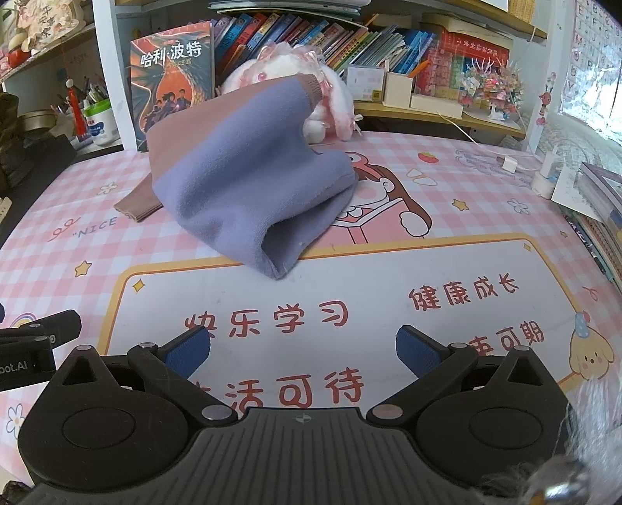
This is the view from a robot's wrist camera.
Q1. Give me the range from the camera to the spot at (378, 209). [centimetres] Roughly is fine. Just the number.
A1. 33

Q2. Depth to the spot at (417, 54), please. [centimetres] Roughly is fine. Just the number.
A2. 47

Q3. How far is the spot at (346, 140) to the spot at (506, 255), in centimetres? Roughly is fine. Just the number.
A3. 32

Q4. Estimate the camera's range to the spot at (506, 255). [centimetres] Roughly is fine. Just the number.
A4. 28

Q5. What's the depth to the spot at (129, 85), in centimetres? Roughly is fine. Just the number.
A5. 41

Q6. Given the spot at (346, 140) and the spot at (274, 109), return the one closer to the camera.
A6. spot at (274, 109)

Q7. Does the spot at (429, 217) fall at a range of less than 20 cm from the camera?
A7. No

